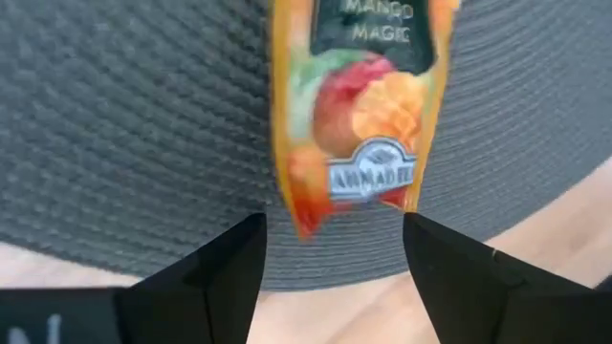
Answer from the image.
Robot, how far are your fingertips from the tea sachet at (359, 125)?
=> Looks like 1.6 in.
